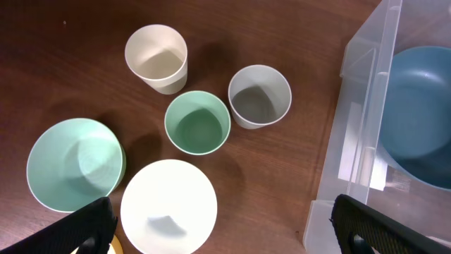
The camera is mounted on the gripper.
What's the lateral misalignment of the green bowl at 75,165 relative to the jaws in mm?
Left 221 millimetres
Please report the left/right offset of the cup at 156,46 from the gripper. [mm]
Left 100 millimetres
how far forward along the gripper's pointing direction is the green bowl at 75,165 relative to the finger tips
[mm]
About 204 millimetres
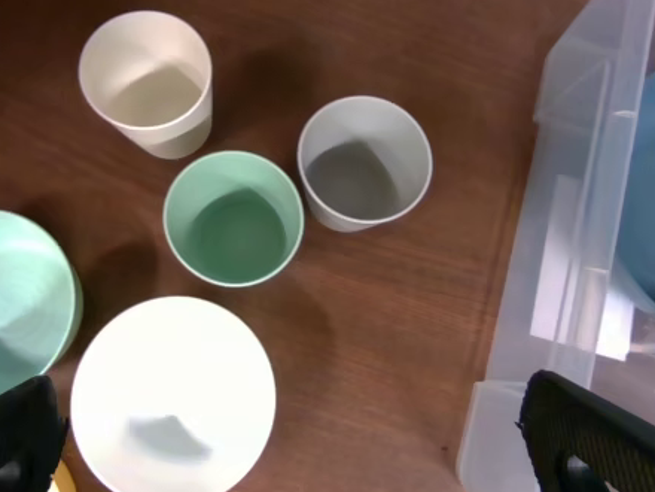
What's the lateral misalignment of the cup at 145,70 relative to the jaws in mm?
Left 105 millimetres
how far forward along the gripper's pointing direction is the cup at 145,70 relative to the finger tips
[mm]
About 277 millimetres
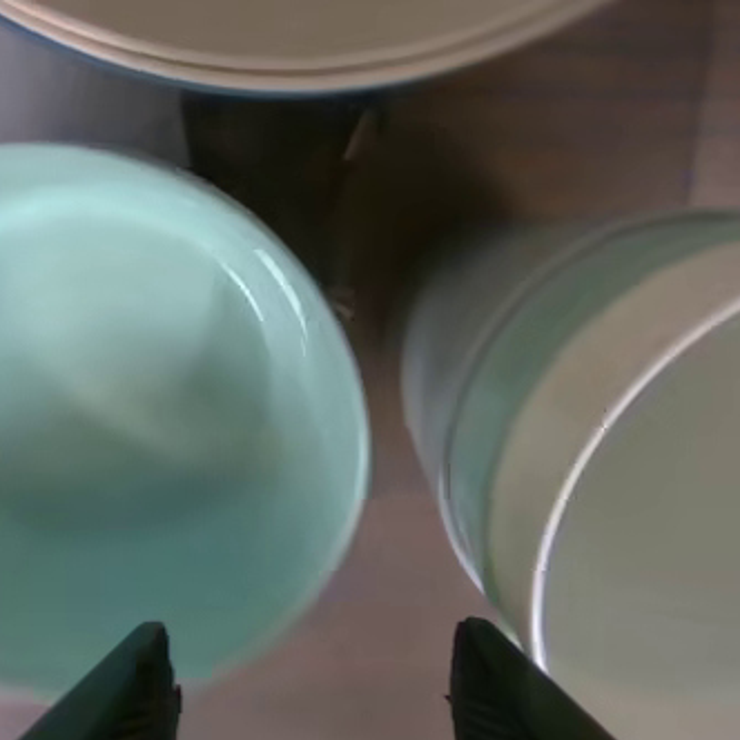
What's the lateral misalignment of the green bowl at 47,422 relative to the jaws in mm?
Left 72 millimetres
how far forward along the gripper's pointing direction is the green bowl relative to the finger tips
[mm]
About 100 millimetres
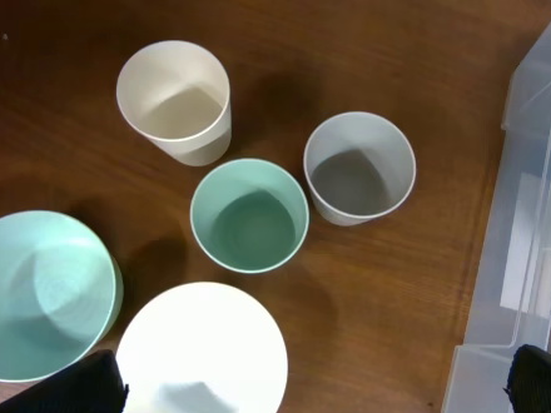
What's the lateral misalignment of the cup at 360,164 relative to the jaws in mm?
Right 34 millimetres
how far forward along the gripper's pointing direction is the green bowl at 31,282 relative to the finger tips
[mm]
About 204 millimetres
